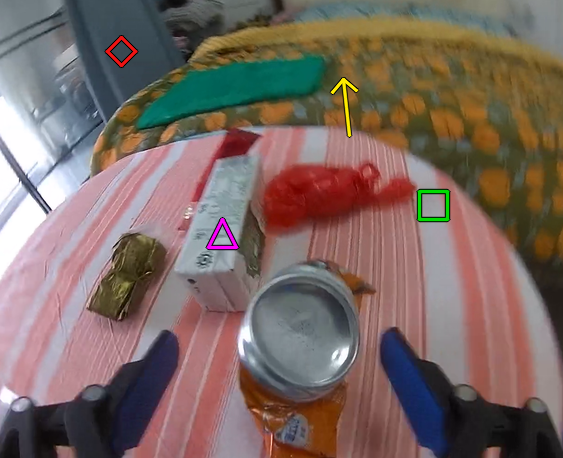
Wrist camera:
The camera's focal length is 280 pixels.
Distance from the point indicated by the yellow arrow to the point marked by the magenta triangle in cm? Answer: Estimated: 42.3 centimeters.
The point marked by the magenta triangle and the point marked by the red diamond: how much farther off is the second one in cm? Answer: Approximately 106.4 centimeters.
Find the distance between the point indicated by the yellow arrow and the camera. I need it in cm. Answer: I'd say 45.7 centimeters.
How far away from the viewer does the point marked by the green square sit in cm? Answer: Close to 22.7 centimeters.
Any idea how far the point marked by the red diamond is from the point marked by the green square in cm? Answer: Around 180.2 centimeters, point to point.
